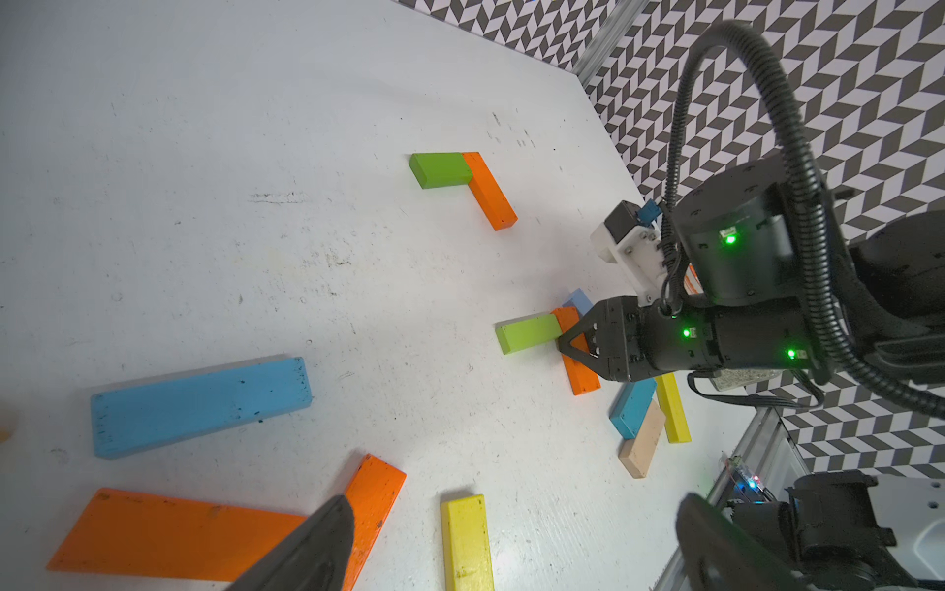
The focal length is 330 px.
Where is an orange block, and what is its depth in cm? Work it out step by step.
Position in the image: (484, 185)
Edge pixels: (464, 152), (508, 227)
Size in the image = sqrt((508 - 464)**2 + (227 - 152)**2) = 87 px
True size ~ 9.6 cm
Distance = focal length * true size / size in the image = 330 * 9.6 / 87 = 36.4 cm
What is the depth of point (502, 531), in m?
0.250
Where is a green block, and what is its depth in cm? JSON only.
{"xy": [441, 169], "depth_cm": 34.7}
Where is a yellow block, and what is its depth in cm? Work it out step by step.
Position in the image: (467, 557)
Edge pixels: (443, 546), (488, 542)
Size in the image = sqrt((488 - 443)**2 + (546 - 542)**2) = 45 px
True size ~ 3.1 cm
Distance = focal length * true size / size in the image = 330 * 3.1 / 45 = 22.7 cm
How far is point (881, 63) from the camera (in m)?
0.443
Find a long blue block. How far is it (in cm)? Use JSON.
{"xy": [145, 417], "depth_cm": 16.4}
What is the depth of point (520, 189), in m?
0.438
